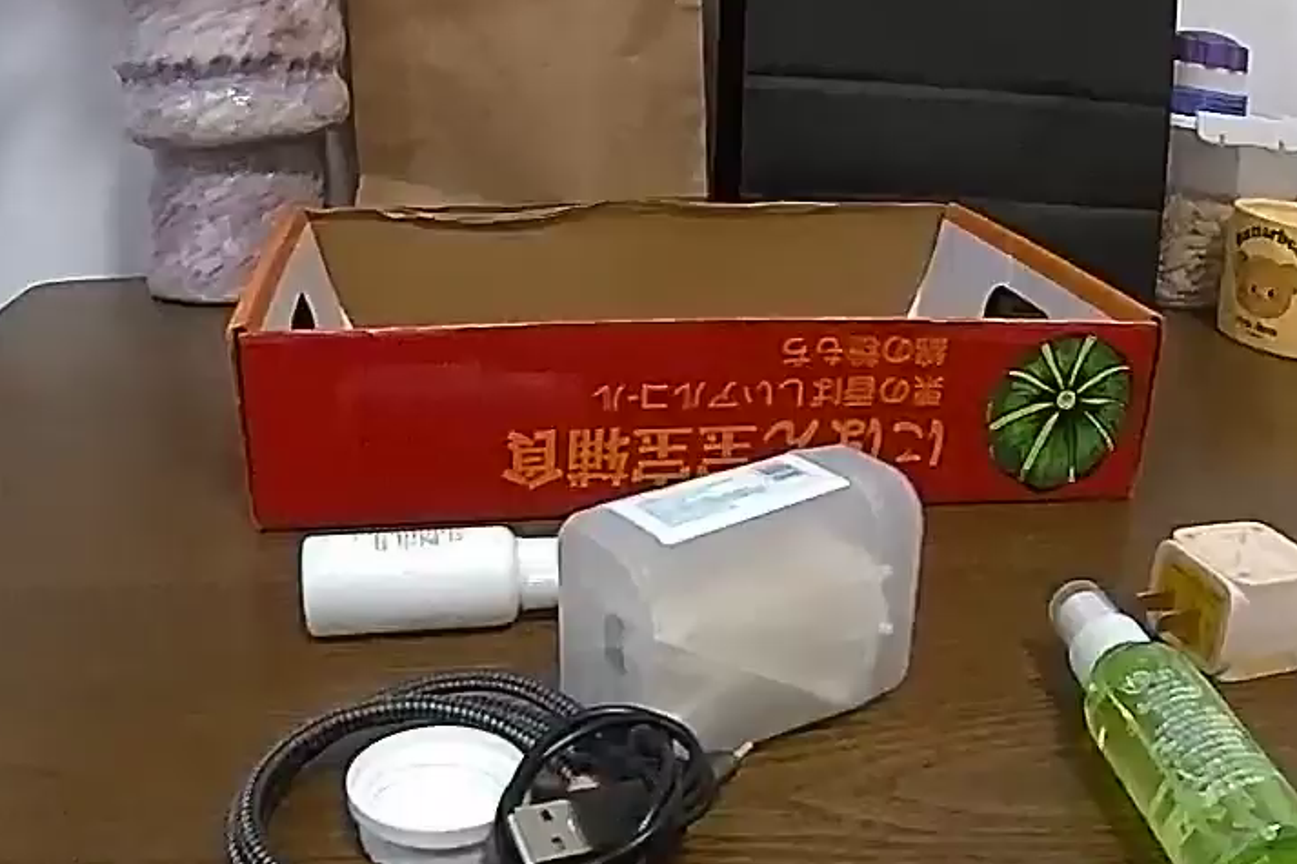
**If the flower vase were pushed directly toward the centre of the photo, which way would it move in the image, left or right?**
right

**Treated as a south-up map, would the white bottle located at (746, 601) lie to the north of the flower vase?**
yes

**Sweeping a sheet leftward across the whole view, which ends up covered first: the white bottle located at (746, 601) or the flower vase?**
the white bottle

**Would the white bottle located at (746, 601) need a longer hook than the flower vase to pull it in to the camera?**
no

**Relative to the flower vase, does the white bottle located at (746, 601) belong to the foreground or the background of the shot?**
the foreground

